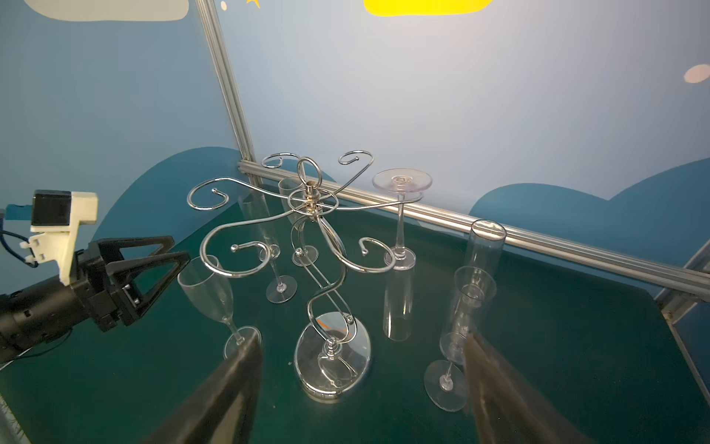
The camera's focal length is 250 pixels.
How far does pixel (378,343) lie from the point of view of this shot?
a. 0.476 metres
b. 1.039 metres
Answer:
a. 0.476 metres
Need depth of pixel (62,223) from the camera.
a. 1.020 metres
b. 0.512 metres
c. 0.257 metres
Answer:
c. 0.257 metres
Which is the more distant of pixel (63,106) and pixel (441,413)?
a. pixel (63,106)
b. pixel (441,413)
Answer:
a. pixel (63,106)
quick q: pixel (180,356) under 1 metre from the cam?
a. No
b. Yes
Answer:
b. Yes
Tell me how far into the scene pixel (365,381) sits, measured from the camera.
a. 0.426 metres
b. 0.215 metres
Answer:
a. 0.426 metres
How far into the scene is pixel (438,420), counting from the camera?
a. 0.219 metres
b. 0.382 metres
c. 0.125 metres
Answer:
b. 0.382 metres
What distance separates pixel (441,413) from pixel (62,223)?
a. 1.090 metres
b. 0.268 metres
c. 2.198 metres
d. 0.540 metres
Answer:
d. 0.540 metres
